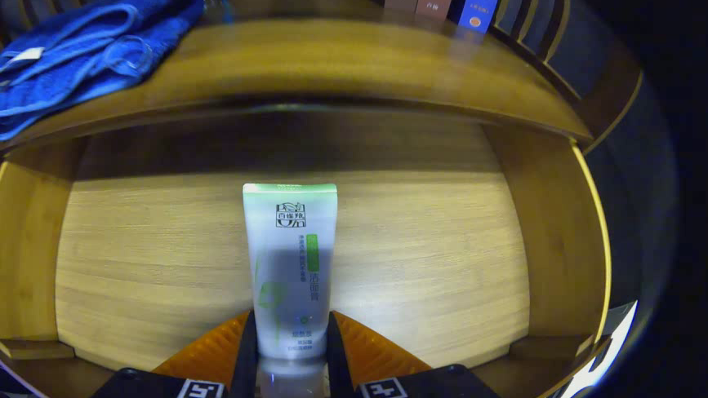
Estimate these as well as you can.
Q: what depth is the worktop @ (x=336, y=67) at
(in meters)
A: around 0.122 m
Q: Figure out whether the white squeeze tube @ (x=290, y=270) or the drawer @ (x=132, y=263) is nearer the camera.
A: the white squeeze tube
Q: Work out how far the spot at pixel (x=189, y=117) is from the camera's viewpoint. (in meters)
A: around 0.102 m
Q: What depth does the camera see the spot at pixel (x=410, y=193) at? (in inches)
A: around 9.5 in
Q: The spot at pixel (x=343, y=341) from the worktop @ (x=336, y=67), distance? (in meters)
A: around 0.150 m
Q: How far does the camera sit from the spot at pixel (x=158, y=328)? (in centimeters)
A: around 14.6 cm
